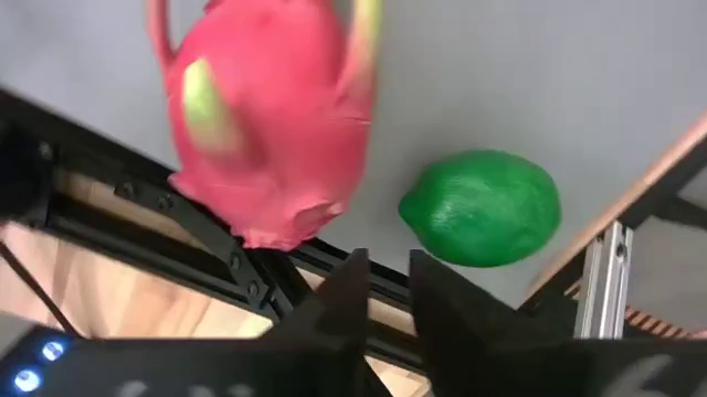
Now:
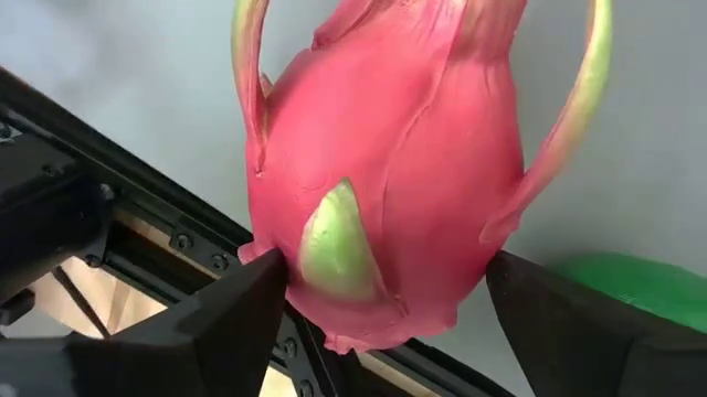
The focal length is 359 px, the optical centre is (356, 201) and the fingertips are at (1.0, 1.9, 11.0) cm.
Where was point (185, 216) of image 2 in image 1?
[126, 168]
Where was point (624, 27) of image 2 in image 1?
out of view
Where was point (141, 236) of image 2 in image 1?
[82, 202]
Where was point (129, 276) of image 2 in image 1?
[74, 235]
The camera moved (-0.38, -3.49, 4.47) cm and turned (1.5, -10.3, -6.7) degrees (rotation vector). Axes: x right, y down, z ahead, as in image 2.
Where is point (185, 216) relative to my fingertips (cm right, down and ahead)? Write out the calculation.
Same point in image 1: (126, 168)
Lens distortion: small
Corrected for the turn = (126, 168) rotated by (-1.5, 10.3, 6.7) degrees = (213, 159)
Parallax in y = 159 − 216 = -57 px
Pixels from centre = 159 − 201 = -42 px
Depth = (focal length × move down − pixels from centre × move ahead) / parallax = (359 × (-3.49) − (-42) × 4.47) / (-57) = (-1252.91 − (-187.74)) / (-57) = -1065.17 / (-57) = 18.7 cm
Right of the camera = (x − centre x) × depth / focal length = (185 − 356) × 18.7 / 359 = -8.9 cm
Down from the camera = (y − centre y) × depth / focal length = (216 − 201) × 18.7 / 359 = 0.8 cm
Offset = (right, down, depth) − fingertips = (-8.9, 0.8, 18.7) − (1.0, 1.9, 11.0) = (-9.9, -1.1, 7.7) cm
Is that point where the fingertips would close? no
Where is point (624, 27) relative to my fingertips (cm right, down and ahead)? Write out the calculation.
Same point in image 1: out of view, so can't triangulate
Depth by eye ≈ 12.0 cm
Right of the camera ≈ 9.1 cm
Down from the camera ≈ -5.9 cm
Offset = (right, down, depth) − fingertips = (9.1, -5.9, 12.0) − (1.0, 1.9, 11.0) = (8.1, -7.8, 1.0) cm
Is that point where the fingertips would close? no
